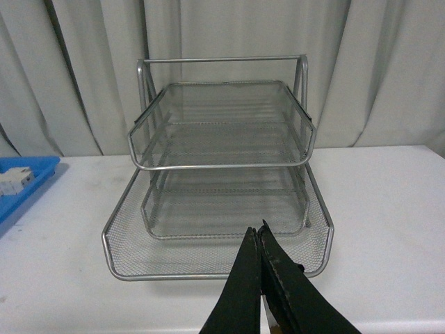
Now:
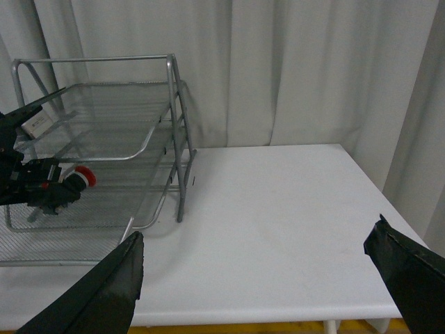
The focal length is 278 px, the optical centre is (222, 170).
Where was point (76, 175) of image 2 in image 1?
moved
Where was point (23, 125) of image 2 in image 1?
moved
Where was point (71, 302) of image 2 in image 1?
on the gripper
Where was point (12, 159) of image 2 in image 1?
moved
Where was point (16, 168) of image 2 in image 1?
moved
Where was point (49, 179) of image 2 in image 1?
moved
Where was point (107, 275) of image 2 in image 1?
on the gripper
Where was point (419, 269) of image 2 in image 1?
on the gripper
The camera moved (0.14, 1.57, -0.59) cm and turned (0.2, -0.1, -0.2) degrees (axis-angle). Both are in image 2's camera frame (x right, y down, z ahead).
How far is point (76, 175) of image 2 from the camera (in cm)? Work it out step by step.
Same point in image 1: it moved, so can't triangulate
Estimated depth ≈ 37.1 cm
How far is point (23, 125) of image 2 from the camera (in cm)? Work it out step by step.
Same point in image 1: it moved, so can't triangulate
Estimated depth ≈ 32.6 cm
